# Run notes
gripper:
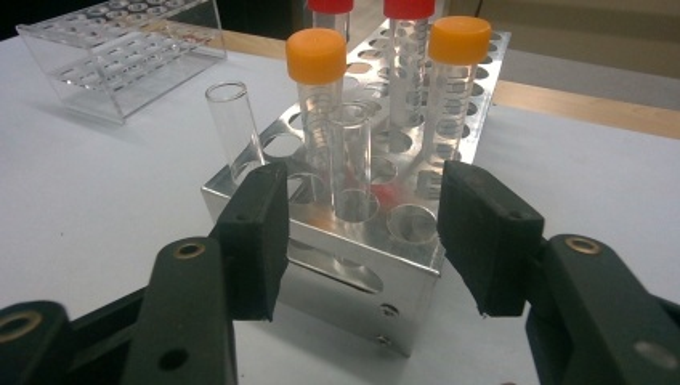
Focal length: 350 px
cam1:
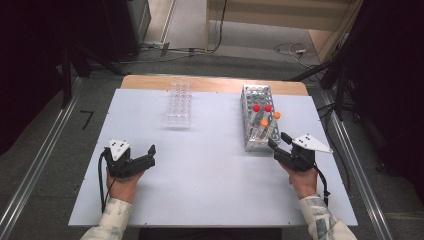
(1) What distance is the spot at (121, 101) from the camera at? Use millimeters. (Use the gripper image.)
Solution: Approximately 308mm.
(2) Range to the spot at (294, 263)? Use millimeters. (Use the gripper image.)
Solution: Approximately 158mm.
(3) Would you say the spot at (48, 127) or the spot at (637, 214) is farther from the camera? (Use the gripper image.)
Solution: The spot at (48, 127).
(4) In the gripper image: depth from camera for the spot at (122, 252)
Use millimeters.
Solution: Approximately 212mm.
